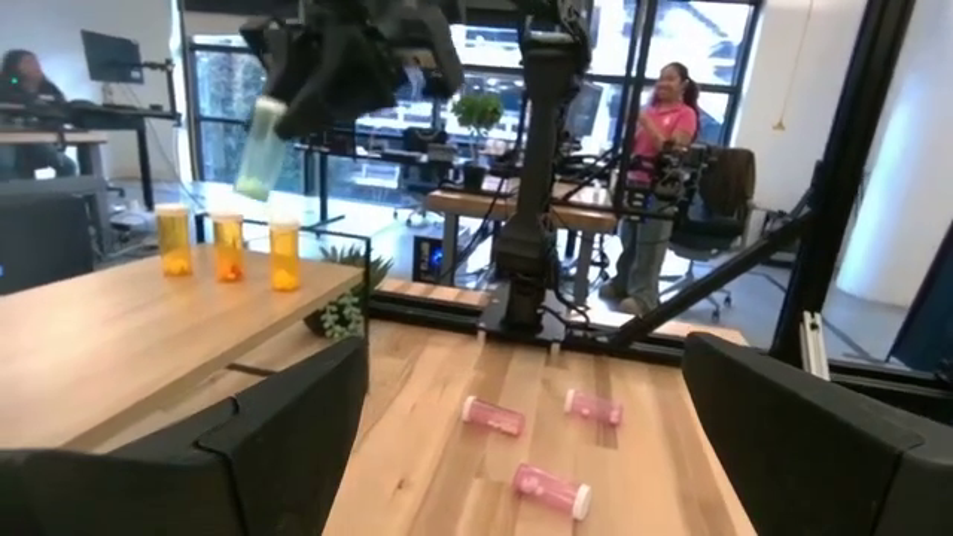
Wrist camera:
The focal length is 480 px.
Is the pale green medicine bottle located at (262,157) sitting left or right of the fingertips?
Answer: To line up with the pale green medicine bottle located at (262,157), the gripper must shift left.
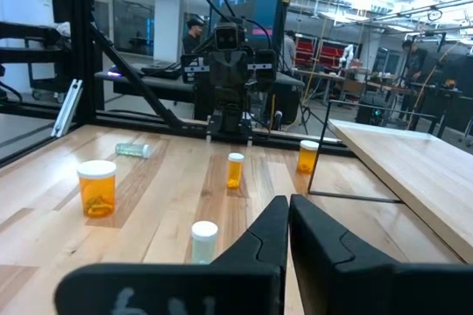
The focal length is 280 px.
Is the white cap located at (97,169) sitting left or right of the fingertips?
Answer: To line up with the white cap located at (97,169), the gripper must shift left.
